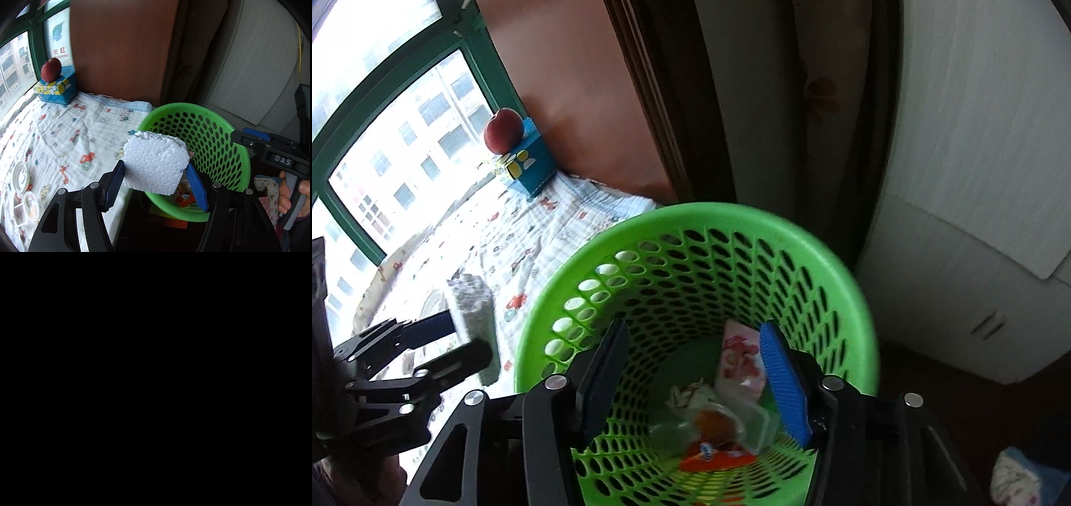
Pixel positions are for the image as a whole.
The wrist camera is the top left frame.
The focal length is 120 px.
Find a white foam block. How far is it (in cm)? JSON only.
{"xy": [155, 163], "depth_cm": 10.7}
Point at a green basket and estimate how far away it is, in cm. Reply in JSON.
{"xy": [227, 125], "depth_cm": 27.9}
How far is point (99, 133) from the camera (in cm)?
26.9
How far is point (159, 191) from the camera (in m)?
0.115
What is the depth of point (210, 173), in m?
0.344
